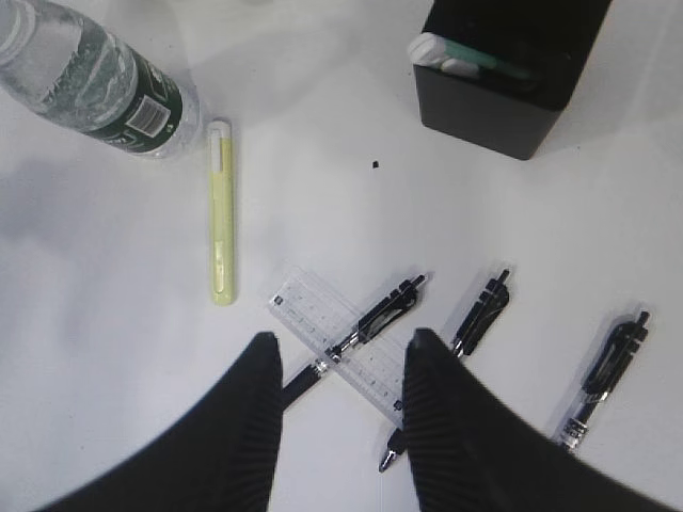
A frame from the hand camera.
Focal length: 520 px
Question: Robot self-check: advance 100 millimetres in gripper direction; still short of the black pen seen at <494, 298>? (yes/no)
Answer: Yes.

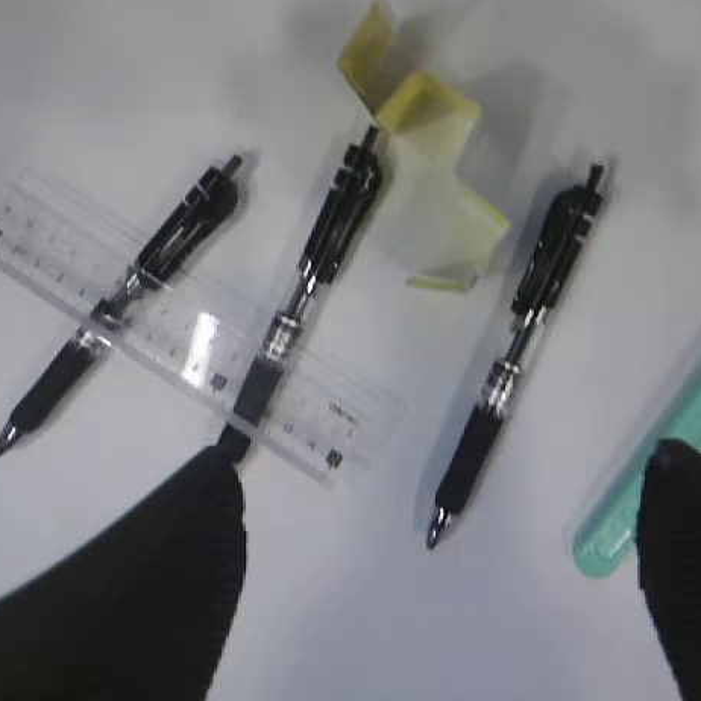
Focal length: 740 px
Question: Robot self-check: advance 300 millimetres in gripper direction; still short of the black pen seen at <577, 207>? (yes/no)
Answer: No.

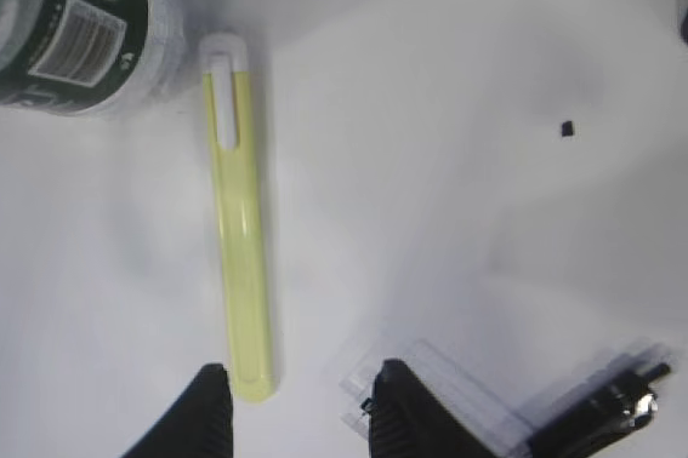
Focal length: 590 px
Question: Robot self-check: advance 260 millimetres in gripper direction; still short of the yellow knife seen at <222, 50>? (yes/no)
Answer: No.

